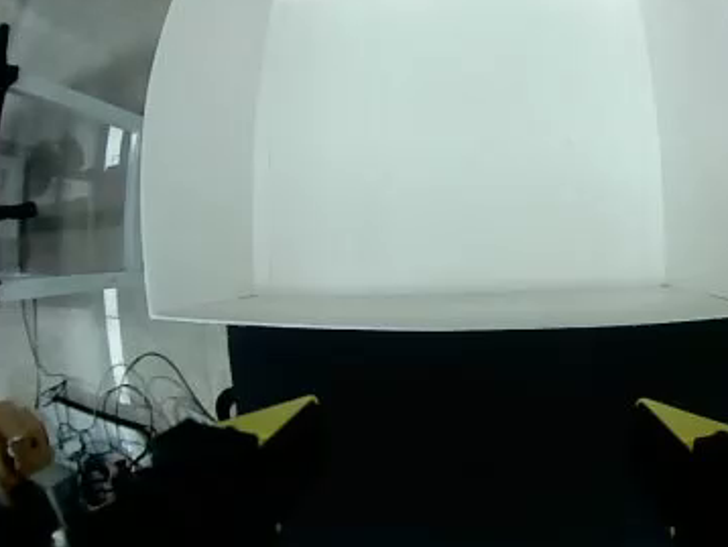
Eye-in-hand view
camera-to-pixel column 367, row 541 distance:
15 in
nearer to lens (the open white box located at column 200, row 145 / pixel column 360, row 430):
The open white box located at column 200, row 145
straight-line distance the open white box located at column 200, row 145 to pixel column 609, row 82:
13 in
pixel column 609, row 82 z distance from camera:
12 in
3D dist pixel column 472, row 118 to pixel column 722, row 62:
8 in
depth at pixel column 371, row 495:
15 in
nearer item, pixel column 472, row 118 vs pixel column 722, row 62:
Pixel column 722, row 62
